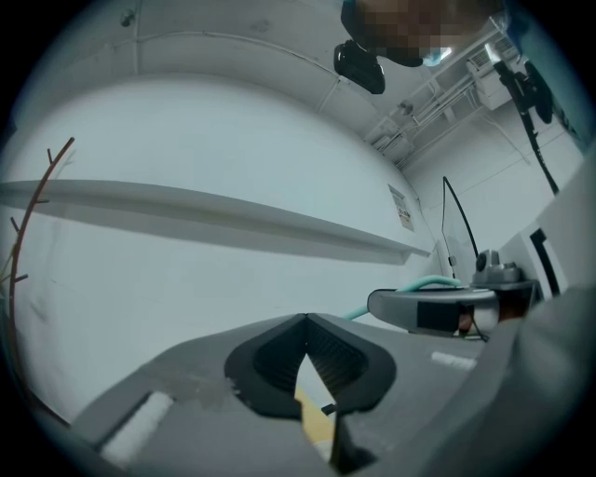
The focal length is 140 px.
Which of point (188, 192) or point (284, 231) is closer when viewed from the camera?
point (188, 192)

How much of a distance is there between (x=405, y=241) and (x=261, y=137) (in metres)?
1.359

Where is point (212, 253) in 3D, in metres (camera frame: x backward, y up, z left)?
(-0.542, -0.056, 0.368)

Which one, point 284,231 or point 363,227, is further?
point 363,227

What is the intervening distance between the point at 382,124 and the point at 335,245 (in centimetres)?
182.5

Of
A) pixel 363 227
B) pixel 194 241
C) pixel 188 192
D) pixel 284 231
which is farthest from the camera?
pixel 363 227

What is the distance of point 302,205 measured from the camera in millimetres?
648

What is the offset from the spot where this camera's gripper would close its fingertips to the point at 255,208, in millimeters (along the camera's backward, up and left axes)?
(-466, 193, 195)

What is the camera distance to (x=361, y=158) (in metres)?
1.236

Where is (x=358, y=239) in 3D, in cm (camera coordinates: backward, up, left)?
(-94.6, 0.6, -41.2)

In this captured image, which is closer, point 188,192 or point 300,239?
point 188,192

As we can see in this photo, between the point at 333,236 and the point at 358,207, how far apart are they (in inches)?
10.14

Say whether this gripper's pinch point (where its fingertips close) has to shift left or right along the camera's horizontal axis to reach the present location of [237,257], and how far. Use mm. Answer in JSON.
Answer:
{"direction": "left", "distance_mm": 282}

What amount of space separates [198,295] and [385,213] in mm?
1308

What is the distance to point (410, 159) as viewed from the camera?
172.6 cm

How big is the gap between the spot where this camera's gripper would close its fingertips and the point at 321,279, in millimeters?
654

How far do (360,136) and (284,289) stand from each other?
211.4cm

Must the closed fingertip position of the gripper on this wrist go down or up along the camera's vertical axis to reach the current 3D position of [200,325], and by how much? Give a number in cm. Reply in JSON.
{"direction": "down", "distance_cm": 27.5}

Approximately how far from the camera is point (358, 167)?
111.7 cm

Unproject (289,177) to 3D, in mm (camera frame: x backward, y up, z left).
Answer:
(-675, 321, 52)

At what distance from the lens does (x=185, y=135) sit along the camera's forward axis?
1.591 feet

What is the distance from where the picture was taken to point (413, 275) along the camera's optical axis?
1138 mm

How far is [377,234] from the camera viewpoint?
871mm

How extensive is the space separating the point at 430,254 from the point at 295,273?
72.82 inches

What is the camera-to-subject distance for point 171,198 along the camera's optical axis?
46.2 cm

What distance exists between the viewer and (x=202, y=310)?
1.483 ft

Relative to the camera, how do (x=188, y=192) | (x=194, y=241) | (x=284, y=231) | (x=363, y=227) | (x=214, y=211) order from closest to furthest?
1. (x=188, y=192)
2. (x=194, y=241)
3. (x=214, y=211)
4. (x=284, y=231)
5. (x=363, y=227)
